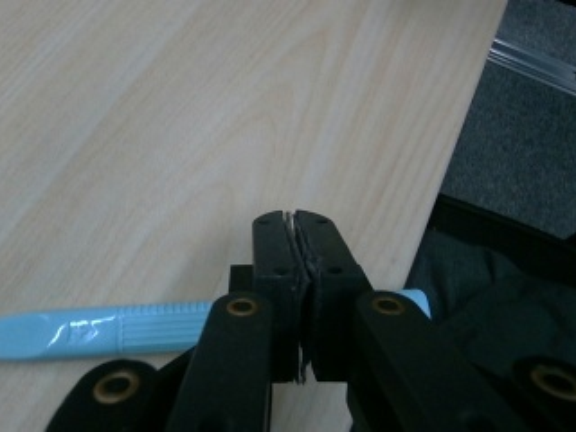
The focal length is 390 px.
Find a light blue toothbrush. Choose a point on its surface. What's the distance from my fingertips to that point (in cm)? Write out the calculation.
Where the fingertips would meet: at (292, 242), depth ≈ 11.4 cm
Light blue toothbrush: at (58, 330), depth ≈ 10.3 cm
Forward = object depth − fingertip depth = 10.3 − 11.4 = -1.1 cm
Right of the fingertips ≈ -6.3 cm
Down from the fingertips ≈ 2.3 cm
Straight-line distance = √(forward² + right² + down²) = √((-1.1)² + (-6.3)² + 2.3²) = 6.8 cm
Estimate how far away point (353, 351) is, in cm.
7.4
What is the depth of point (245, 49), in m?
0.142
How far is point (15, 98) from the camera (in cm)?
12.9
